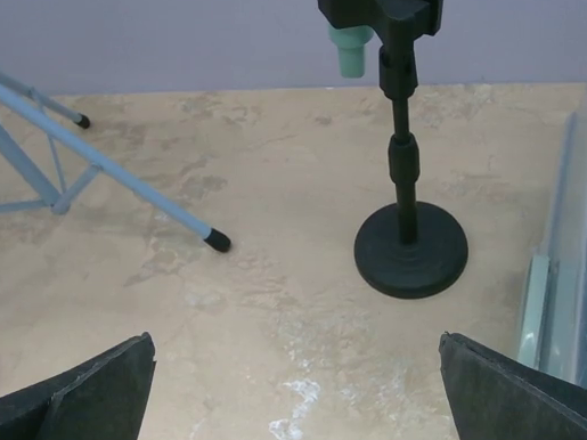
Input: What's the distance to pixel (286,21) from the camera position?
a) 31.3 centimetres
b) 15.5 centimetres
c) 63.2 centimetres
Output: c
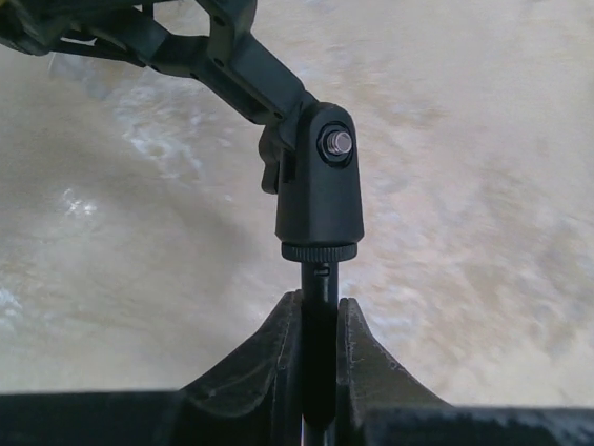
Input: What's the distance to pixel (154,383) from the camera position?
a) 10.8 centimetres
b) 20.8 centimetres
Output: b
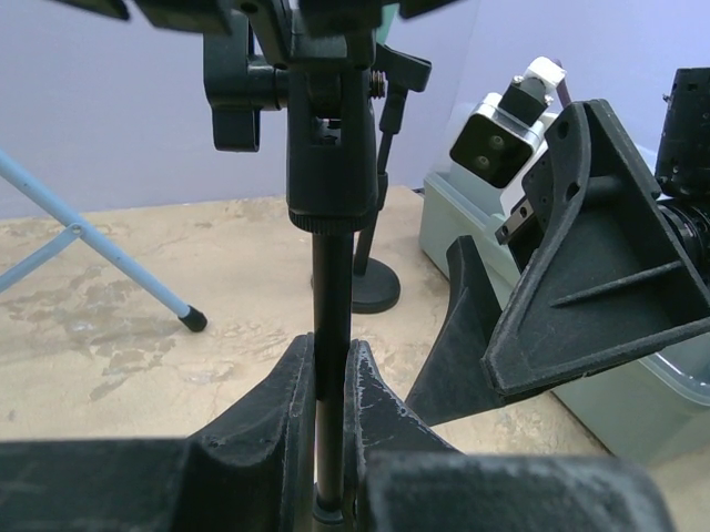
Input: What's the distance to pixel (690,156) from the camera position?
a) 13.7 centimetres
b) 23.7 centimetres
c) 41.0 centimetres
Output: b
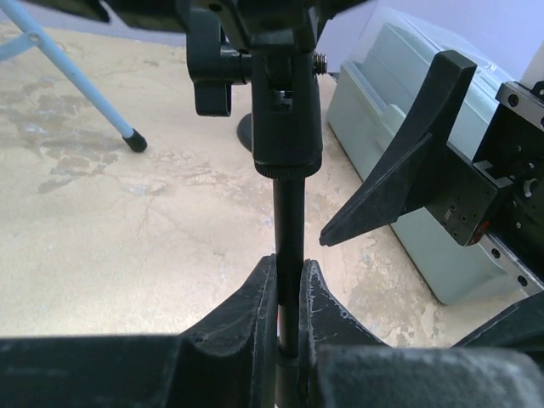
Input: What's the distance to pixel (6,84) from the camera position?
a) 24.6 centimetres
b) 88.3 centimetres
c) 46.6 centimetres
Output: c
